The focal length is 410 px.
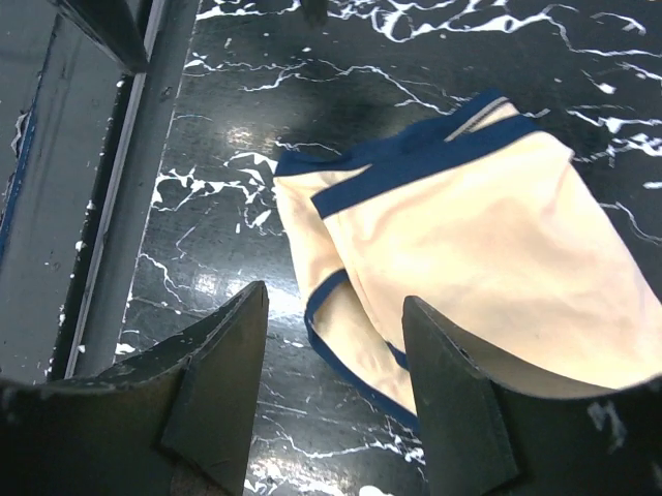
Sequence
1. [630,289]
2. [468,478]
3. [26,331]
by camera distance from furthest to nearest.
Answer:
1. [26,331]
2. [630,289]
3. [468,478]

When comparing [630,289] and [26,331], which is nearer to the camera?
[630,289]

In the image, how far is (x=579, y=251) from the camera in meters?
0.199

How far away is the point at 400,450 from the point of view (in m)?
0.226

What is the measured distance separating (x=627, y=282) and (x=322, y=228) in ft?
0.513

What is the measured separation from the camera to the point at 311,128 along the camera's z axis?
25.0cm

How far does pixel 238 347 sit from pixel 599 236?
0.184m

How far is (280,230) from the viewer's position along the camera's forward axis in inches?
9.76

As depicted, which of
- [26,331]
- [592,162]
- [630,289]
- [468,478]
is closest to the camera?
[468,478]

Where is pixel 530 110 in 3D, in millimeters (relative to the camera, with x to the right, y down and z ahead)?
(111, -81, 229)

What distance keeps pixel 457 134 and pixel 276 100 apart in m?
0.115

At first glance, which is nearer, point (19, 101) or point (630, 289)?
point (630, 289)

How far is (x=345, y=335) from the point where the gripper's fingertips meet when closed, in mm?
85

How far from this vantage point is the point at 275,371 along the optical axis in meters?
0.242

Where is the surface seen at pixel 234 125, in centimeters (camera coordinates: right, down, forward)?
(-6.5, -8.1, 25.9)

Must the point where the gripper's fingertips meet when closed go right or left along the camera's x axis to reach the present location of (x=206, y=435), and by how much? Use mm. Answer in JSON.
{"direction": "left", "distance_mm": 25}

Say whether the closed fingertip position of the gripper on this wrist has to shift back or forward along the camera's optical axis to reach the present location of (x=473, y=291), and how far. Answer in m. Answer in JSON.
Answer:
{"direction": "forward", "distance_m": 0.065}

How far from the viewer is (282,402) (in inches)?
9.43

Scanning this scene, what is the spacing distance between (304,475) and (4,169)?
0.288 meters

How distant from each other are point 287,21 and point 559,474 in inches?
11.02

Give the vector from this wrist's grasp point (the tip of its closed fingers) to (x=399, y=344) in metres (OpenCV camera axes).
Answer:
(0.037, 0.031, 0.073)

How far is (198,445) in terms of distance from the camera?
0.079m

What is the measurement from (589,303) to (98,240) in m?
0.300

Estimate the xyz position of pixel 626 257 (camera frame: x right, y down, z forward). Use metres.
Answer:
(0.144, 0.003, 0.198)

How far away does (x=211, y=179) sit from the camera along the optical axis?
0.259 meters

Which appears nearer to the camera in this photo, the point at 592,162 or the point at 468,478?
the point at 468,478

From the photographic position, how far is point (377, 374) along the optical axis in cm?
22.8
